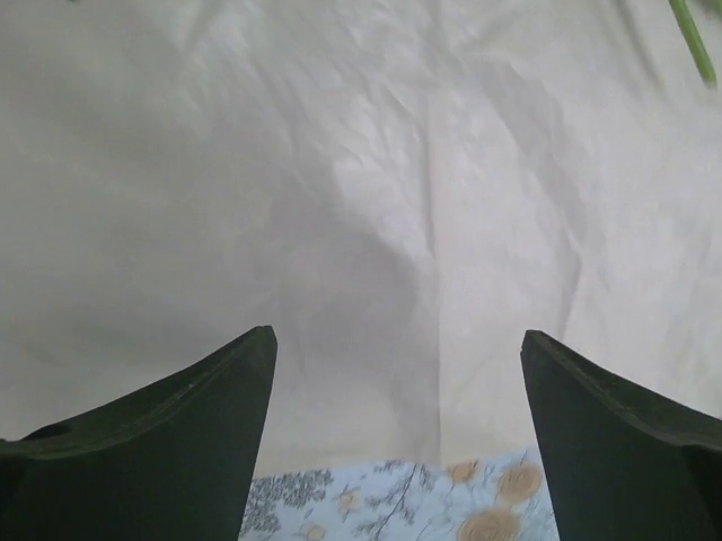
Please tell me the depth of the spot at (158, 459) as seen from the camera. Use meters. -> 0.082 m, roughly.
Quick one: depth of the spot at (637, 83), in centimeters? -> 20.7 cm.
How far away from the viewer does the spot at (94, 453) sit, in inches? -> The spot at (94, 453) sits about 2.6 in away.
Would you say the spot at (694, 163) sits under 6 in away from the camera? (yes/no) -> No
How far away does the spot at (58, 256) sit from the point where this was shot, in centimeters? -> Roughly 22.2 cm.
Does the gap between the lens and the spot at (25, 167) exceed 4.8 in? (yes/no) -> Yes
